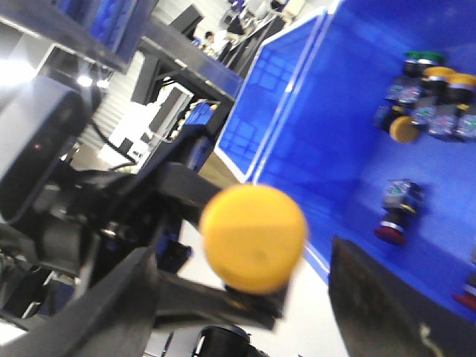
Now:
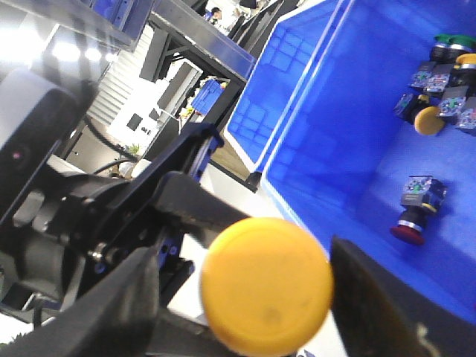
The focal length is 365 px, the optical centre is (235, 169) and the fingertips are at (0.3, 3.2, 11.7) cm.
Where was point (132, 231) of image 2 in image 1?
[139, 215]
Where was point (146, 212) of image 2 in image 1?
[150, 197]
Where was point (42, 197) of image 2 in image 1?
[58, 188]
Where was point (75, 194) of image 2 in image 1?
[89, 182]
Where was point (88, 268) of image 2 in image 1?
[102, 244]
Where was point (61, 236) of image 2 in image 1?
[79, 216]
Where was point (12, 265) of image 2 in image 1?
[32, 247]
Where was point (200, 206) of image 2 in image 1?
[197, 190]
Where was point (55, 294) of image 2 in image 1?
[72, 270]
